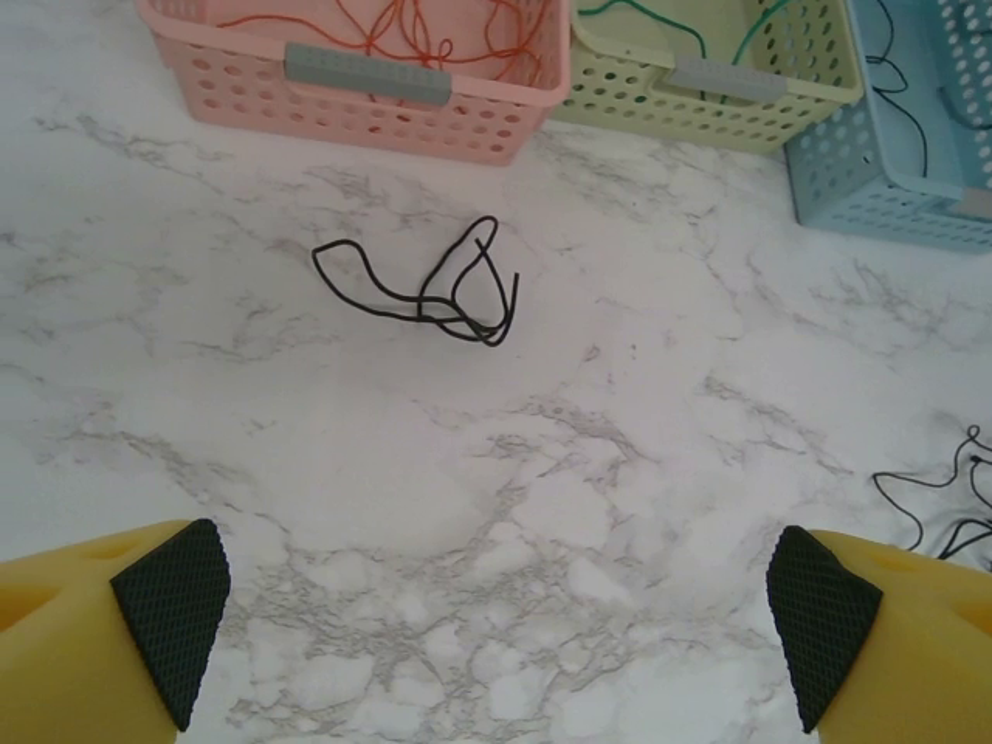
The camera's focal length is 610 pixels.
Input: To keep the part of the blue basket at x=856, y=163 in the shot while discarding one half, left or right, which half goes? Return JSON.
Output: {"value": "left"}
Input: If only the left half of the picture were kept, would the part of the blue basket at x=856, y=163 be cropped out? Return JSON.
Output: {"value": "yes"}
